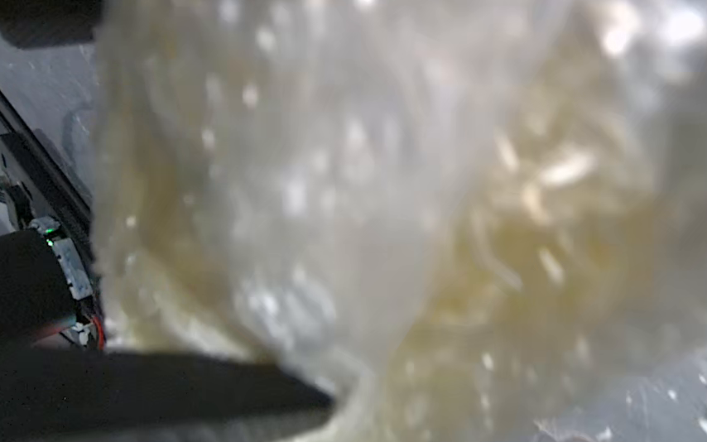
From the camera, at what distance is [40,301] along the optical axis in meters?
0.367

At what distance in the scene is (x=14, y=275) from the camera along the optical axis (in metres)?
0.366

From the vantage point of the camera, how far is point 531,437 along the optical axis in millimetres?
151

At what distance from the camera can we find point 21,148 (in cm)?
42.3

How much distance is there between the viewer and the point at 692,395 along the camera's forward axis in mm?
110

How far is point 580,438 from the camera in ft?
0.451
